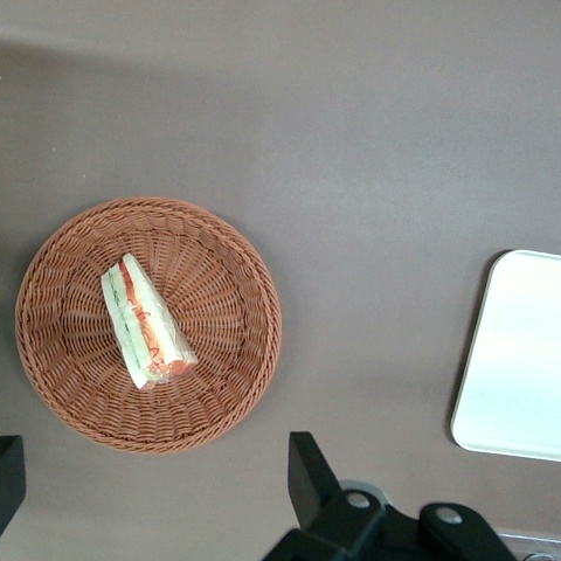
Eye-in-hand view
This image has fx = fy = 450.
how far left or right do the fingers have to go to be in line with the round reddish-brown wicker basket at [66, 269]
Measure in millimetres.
160 mm to the left
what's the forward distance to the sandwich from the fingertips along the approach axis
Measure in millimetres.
around 289 mm
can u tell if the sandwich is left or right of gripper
left
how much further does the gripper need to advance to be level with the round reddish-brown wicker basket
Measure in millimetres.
around 359 mm
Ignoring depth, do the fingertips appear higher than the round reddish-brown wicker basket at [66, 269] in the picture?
no
